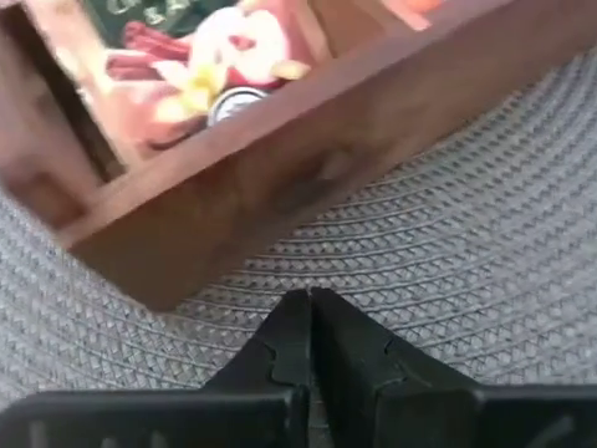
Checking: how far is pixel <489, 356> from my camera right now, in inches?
About 3.9 in.
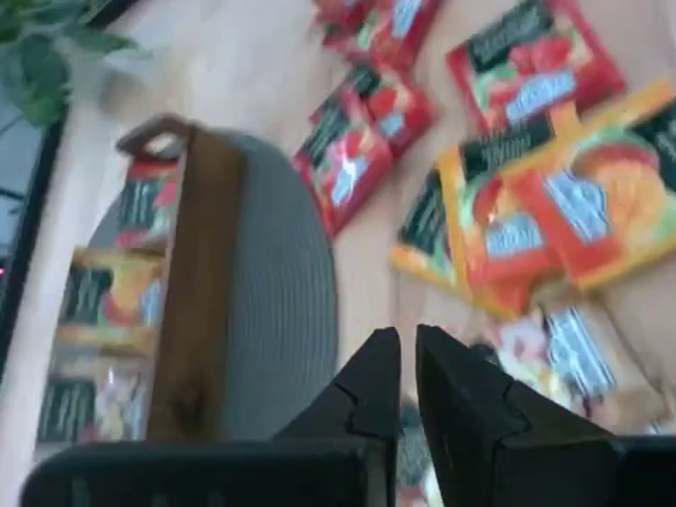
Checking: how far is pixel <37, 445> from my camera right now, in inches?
About 11.4 in.
